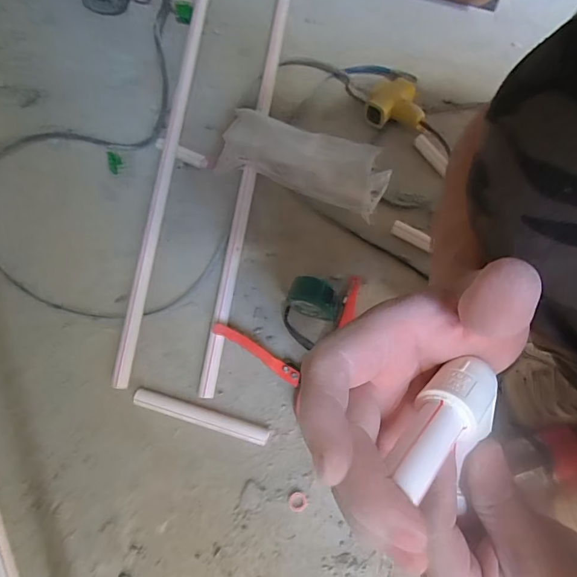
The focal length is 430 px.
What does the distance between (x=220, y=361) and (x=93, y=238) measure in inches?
11.07

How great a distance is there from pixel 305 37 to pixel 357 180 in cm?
33.7

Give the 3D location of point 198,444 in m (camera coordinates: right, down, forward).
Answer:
(-0.109, 0.194, 0.529)

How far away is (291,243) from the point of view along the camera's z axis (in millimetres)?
635

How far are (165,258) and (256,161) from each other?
188 mm

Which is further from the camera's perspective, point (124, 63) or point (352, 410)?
point (124, 63)

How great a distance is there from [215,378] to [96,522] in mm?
206

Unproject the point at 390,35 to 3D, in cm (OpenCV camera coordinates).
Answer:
(19.3, -46.4, 81.9)

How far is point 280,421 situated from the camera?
0.54 m

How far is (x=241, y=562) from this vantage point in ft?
1.54

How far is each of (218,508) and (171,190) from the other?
1.485ft

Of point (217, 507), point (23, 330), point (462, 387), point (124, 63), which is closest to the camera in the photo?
point (462, 387)

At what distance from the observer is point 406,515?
0.14 metres

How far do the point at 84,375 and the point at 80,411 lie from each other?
0.152 ft

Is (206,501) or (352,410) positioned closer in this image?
(352,410)

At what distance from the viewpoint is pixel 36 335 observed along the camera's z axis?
0.59 m

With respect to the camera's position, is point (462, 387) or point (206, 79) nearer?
point (462, 387)

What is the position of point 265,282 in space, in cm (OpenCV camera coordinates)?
(-3.1, -0.7, 61.5)

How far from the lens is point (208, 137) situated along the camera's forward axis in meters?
0.74

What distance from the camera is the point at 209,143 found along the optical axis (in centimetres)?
72.9

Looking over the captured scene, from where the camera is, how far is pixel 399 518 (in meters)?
0.14

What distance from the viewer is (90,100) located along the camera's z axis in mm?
787

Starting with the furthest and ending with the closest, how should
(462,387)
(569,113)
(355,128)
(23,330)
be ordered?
(355,128) → (23,330) → (462,387) → (569,113)
